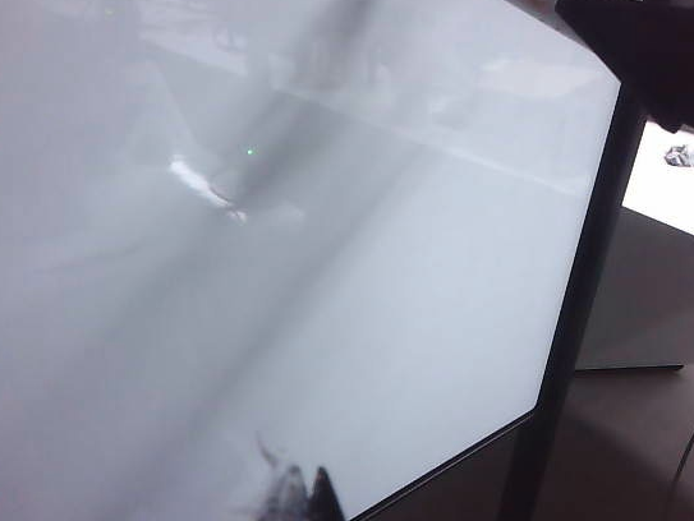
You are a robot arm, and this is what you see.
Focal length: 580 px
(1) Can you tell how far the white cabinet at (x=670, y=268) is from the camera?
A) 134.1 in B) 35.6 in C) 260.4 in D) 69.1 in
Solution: D) 69.1 in
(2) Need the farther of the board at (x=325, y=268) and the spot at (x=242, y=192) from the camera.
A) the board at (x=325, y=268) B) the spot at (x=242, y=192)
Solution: A) the board at (x=325, y=268)
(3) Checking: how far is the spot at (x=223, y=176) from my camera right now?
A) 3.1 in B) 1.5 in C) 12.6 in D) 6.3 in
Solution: C) 12.6 in
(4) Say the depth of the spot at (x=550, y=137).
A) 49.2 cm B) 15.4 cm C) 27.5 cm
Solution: A) 49.2 cm
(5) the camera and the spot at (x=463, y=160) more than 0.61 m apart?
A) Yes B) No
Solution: B) No
